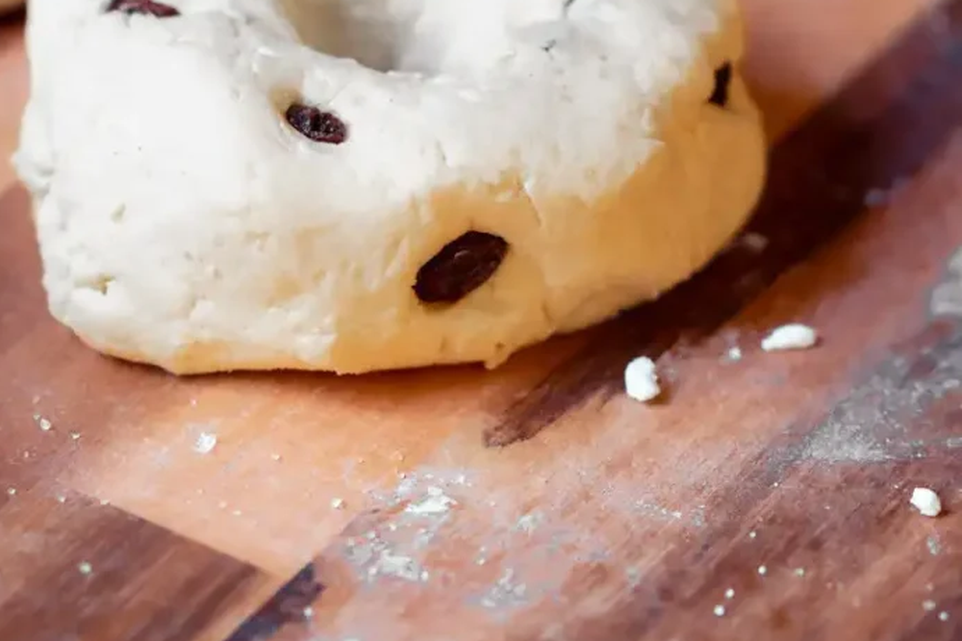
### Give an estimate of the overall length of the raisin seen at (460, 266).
approximately 0.012 meters

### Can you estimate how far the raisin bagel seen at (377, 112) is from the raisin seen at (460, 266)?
approximately 0.021 meters

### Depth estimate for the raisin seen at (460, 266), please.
approximately 0.324 meters

